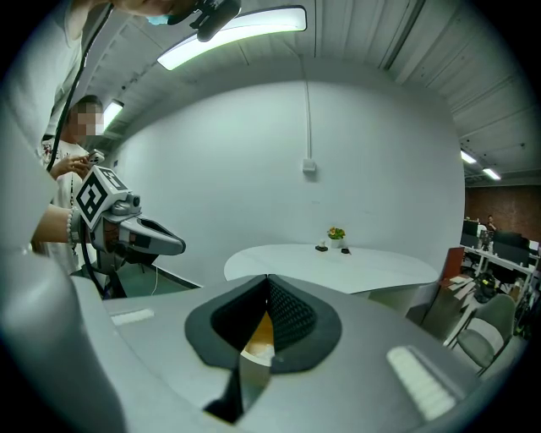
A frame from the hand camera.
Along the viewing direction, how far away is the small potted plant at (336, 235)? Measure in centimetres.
About 81.4 centimetres.
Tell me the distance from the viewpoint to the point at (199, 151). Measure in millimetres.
About 1080 millimetres.
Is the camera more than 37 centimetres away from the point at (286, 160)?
Yes.
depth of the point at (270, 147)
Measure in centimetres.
About 93.3 centimetres.
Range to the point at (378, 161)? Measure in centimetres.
About 75.9 centimetres.
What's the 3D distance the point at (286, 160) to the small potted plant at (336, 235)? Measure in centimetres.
About 64.9 centimetres.
